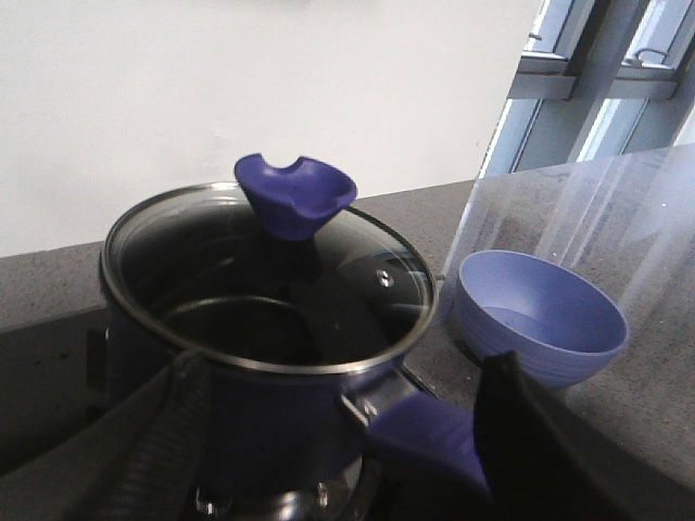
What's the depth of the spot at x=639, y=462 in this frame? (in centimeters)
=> I'd estimate 7.7 centimeters.
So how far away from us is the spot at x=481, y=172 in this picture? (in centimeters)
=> Around 91.7 centimeters.
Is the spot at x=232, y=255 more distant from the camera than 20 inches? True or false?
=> false
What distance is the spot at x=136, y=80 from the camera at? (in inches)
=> 17.9 inches or so.
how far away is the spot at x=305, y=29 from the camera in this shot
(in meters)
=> Estimated at 0.542 meters.
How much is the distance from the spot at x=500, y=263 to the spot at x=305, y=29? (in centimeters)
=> Straight line: 30.3 centimeters.
